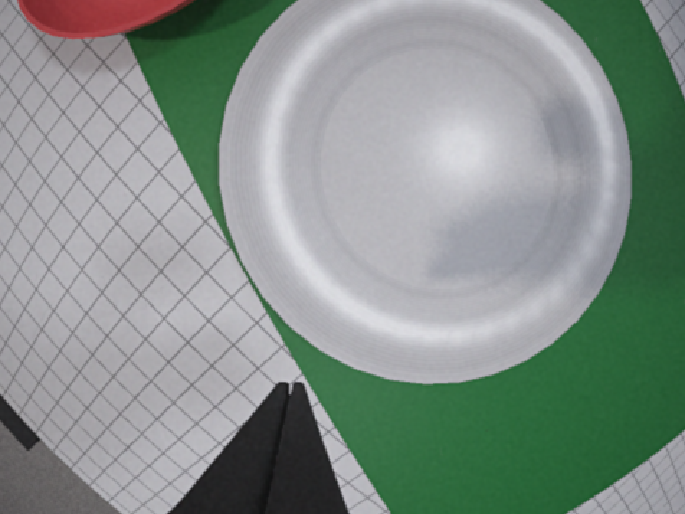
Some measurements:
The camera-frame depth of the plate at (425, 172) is 18.6 cm.
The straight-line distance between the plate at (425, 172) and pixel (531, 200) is 5.8 cm.
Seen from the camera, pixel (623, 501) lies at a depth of 23.4 cm.
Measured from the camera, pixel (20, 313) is 19.6 cm away.
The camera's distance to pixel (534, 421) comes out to 21.3 cm.
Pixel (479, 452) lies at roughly 21.5 cm from the camera.
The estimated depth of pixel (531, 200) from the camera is 18.9 cm.
